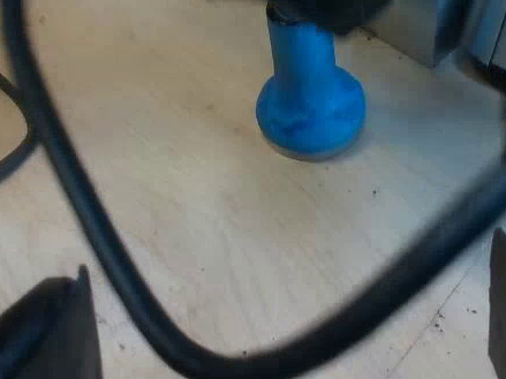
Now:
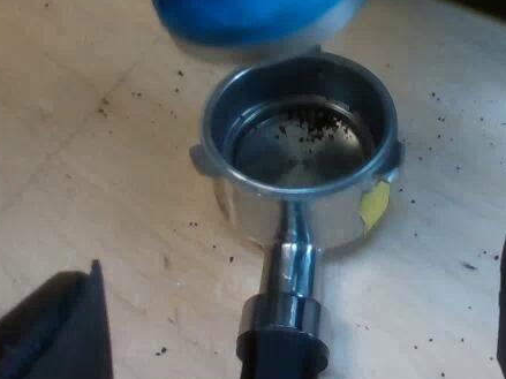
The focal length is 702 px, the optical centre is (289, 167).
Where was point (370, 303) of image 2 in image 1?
out of view
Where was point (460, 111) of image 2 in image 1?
out of view
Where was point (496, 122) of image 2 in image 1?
out of view
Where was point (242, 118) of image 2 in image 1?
out of view
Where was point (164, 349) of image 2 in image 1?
out of view
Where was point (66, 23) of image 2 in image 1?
[395, 214]
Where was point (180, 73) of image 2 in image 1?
out of view
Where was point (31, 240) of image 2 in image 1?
out of view
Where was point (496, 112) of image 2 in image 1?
out of view
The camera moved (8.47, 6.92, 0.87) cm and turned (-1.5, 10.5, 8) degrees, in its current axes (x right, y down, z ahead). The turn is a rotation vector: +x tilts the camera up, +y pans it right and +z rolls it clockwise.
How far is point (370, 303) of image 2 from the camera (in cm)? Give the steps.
In image 1: out of view, so can't triangulate
Estimated depth: about 22.0 cm
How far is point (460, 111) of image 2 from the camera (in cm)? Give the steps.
In image 1: out of view, so can't triangulate
Estimated depth: about 26.2 cm
